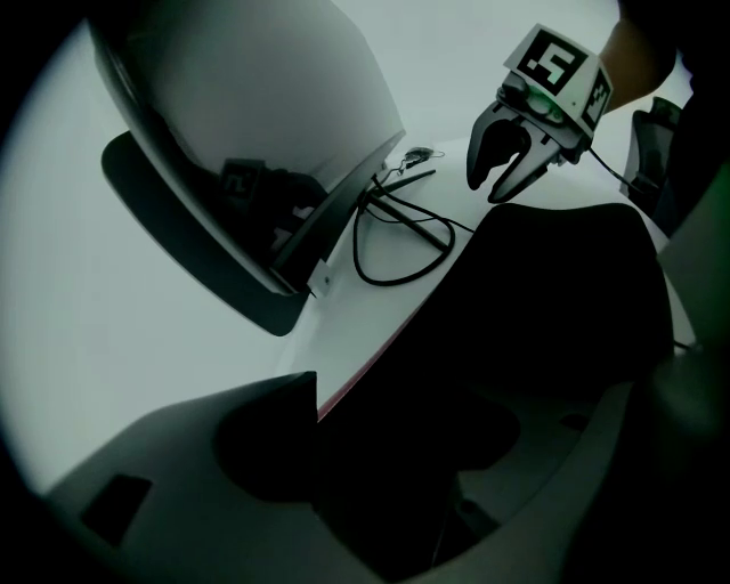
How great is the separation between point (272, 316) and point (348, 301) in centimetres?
8.8

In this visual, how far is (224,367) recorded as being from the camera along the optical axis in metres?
0.168

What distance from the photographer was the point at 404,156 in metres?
0.588

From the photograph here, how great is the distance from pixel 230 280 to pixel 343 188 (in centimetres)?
12.0

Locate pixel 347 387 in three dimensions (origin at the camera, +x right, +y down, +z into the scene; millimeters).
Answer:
(-18, 86, 140)

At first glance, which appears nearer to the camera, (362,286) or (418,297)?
(418,297)

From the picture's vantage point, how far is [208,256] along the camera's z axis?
0.105 meters

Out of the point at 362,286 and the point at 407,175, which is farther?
the point at 407,175

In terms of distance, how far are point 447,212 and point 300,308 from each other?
25.9 cm

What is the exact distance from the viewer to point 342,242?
303 millimetres

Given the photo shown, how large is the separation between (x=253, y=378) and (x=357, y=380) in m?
0.149

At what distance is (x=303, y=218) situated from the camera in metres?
0.079

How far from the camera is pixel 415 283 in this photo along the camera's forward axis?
18.6 centimetres

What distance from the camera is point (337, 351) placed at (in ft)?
0.556

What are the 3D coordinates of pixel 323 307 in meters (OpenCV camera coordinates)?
(-0.057, 0.023, 0.219)

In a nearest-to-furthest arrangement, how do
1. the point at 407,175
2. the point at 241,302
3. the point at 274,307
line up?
the point at 241,302, the point at 274,307, the point at 407,175

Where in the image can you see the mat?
(559,286)

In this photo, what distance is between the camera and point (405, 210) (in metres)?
0.294
